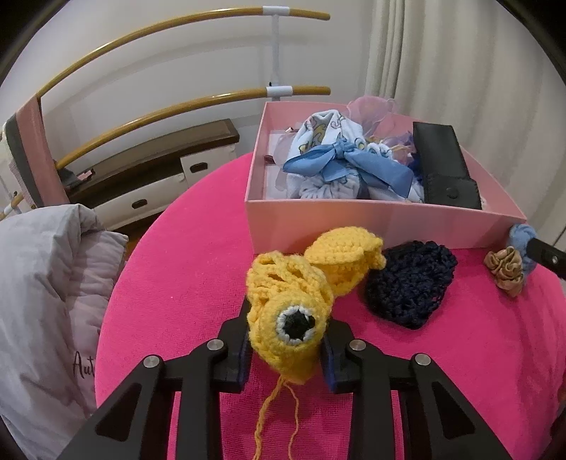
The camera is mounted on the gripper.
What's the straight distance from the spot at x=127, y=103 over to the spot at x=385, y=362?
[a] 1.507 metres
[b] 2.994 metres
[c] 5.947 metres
a
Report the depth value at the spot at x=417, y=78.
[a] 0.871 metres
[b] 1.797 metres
a
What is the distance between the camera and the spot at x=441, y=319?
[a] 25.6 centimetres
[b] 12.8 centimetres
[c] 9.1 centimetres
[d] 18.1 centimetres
b
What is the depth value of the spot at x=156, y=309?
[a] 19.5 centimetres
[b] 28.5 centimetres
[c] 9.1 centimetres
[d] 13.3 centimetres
d
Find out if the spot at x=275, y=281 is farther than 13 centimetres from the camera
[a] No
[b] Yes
a
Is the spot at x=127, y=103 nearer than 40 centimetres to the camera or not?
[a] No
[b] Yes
a
